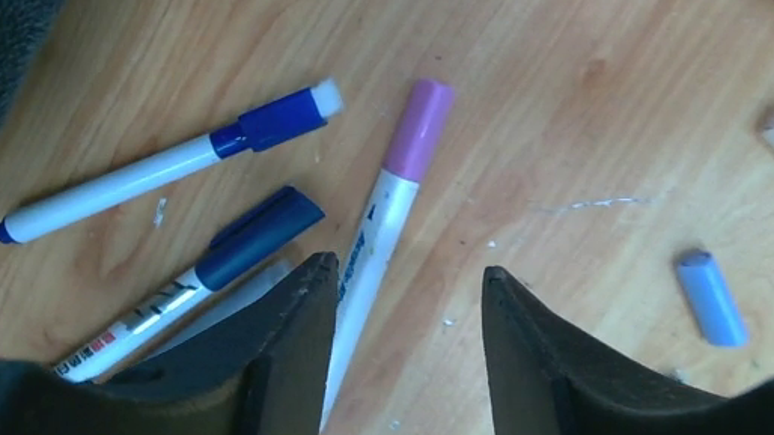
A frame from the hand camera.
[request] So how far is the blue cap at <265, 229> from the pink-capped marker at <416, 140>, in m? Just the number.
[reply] 0.052
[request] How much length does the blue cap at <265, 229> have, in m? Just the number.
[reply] 0.041
